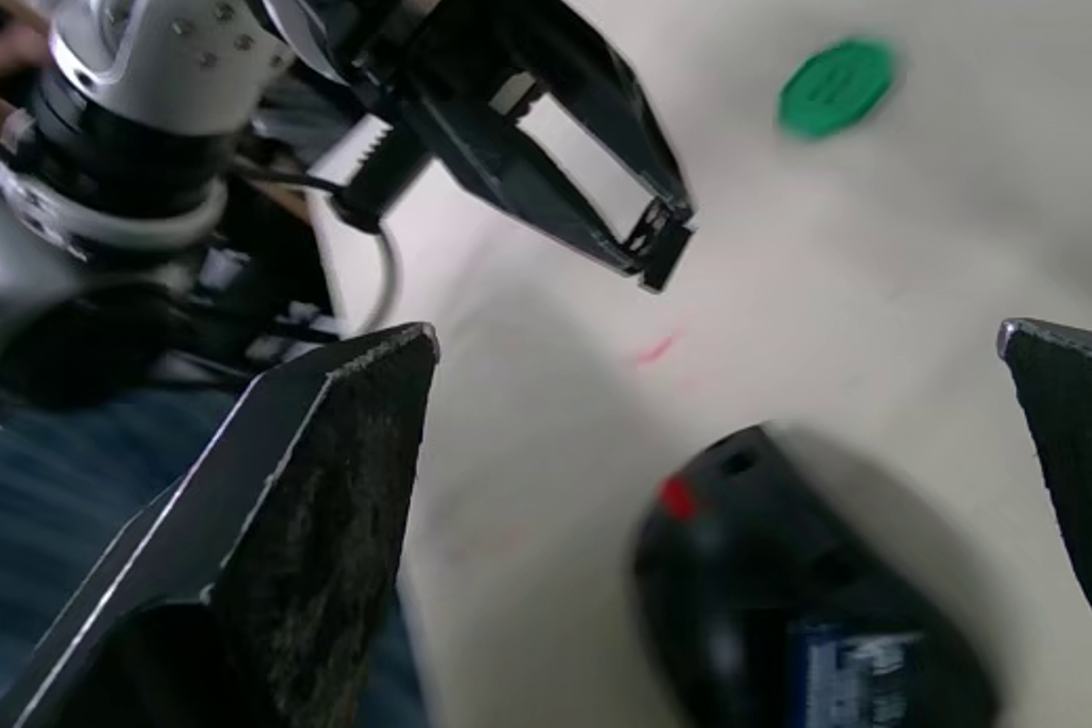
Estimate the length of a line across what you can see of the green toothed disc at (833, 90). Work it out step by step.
Physical size ~ 4.7 cm
Opposite edges: (791, 133), (883, 41)
Size in pixels = sqrt((883 - 791)**2 + (133 - 41)**2) = 130 px
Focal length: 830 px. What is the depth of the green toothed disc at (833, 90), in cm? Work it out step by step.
Distance = focal length * physical size / size in pixels = 830 * 4.7 / 130 = 30.0 cm
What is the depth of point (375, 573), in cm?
7.8
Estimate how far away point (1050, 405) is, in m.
0.092
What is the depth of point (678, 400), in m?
0.274
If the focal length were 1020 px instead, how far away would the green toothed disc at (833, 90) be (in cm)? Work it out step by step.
Distance = focal length * physical size / size in pixels = 1020 * 4.7 / 130 = 36.9 cm
